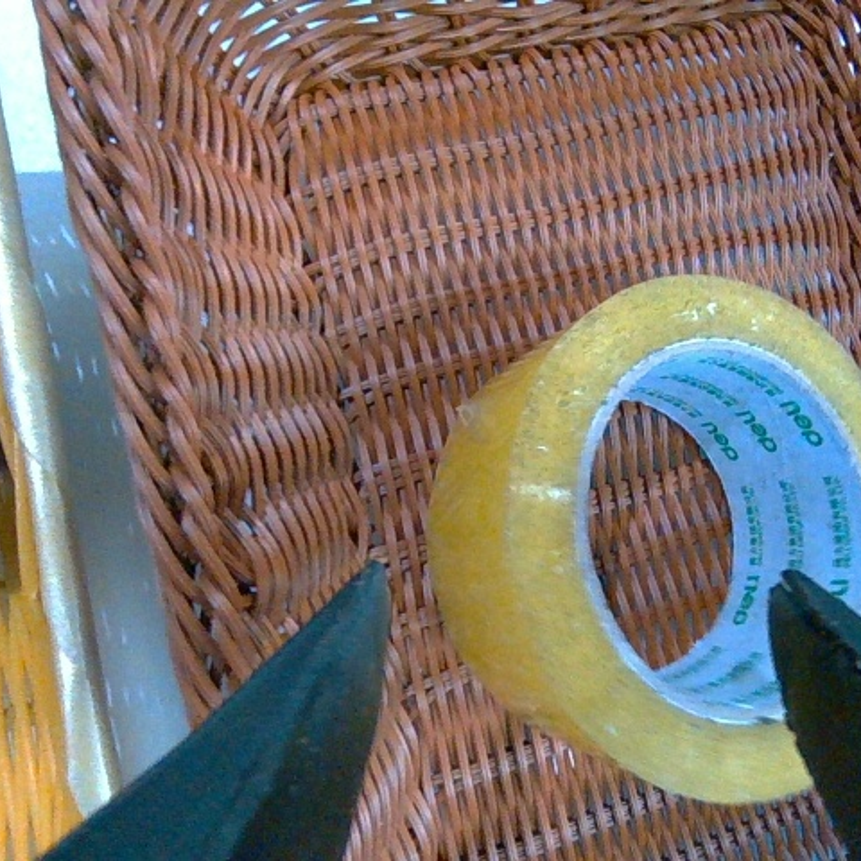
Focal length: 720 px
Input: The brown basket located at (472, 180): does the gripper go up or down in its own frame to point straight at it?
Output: Up
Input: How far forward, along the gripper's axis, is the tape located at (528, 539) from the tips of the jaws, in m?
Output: 0.035 metres
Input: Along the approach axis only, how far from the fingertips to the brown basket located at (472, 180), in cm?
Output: 14.5 centimetres
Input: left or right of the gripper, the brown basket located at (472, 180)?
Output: Left
